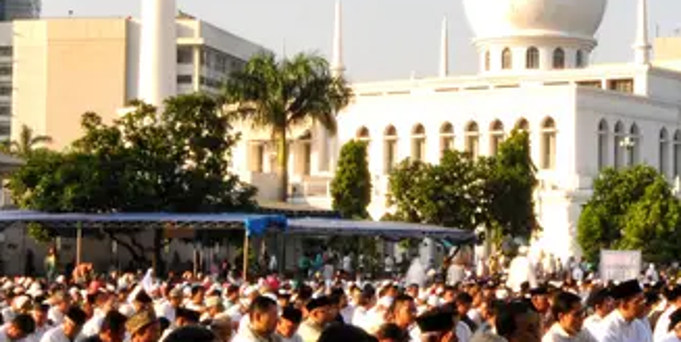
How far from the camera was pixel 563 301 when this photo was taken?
13.8 m

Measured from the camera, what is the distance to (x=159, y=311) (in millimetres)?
18669

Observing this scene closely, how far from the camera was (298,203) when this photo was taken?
62821 mm

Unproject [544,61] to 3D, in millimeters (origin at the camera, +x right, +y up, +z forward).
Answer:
(7469, 4001, 66641)

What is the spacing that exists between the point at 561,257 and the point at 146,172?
59.0 ft

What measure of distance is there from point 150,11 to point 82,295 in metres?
38.0

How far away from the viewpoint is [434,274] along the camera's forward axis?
3843cm

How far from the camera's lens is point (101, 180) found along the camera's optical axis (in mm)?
42954

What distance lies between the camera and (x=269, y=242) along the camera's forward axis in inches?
1998

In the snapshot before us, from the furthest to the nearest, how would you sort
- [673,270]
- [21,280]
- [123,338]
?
[673,270]
[21,280]
[123,338]

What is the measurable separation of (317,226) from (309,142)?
34172mm

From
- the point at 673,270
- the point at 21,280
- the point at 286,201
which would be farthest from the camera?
the point at 286,201

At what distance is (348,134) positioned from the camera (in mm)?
69448

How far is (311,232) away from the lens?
3878 centimetres

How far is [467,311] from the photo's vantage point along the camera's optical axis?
1782 centimetres

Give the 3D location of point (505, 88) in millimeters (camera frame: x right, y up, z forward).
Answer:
(5835, 2917, 64599)

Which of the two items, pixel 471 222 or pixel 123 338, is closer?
pixel 123 338

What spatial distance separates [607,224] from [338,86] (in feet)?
28.8

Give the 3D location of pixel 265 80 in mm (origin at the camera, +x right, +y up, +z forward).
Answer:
(-2119, 2563, 51904)

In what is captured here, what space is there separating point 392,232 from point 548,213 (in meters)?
22.3

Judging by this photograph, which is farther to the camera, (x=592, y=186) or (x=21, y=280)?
(x=592, y=186)

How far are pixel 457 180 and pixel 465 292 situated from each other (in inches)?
1146
